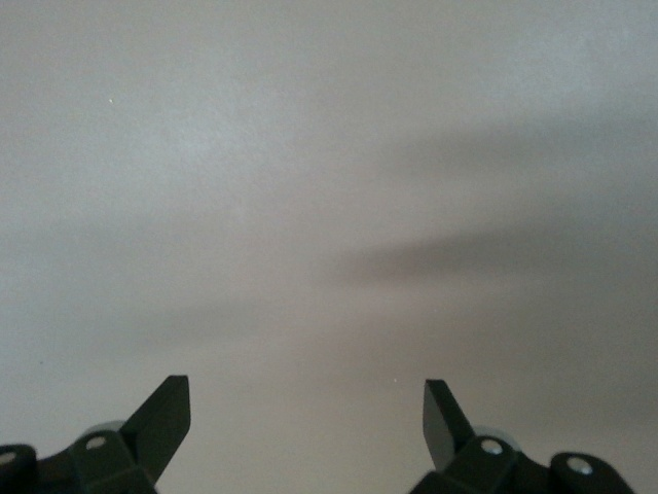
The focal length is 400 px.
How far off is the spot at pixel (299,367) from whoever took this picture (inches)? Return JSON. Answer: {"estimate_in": 14.8}
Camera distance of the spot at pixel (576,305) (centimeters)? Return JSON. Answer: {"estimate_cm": 34.2}
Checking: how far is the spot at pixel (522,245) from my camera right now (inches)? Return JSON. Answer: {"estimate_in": 13.1}
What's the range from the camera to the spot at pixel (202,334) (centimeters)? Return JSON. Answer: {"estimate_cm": 37.4}
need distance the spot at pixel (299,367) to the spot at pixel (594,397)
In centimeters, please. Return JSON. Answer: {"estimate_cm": 27.2}
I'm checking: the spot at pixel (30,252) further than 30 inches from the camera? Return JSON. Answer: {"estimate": false}
